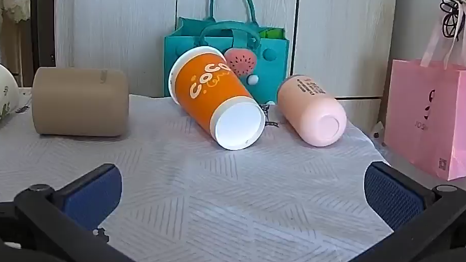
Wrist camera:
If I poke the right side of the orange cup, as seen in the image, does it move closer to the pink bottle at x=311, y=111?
No.
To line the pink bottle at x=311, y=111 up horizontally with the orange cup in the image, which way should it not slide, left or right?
Right.
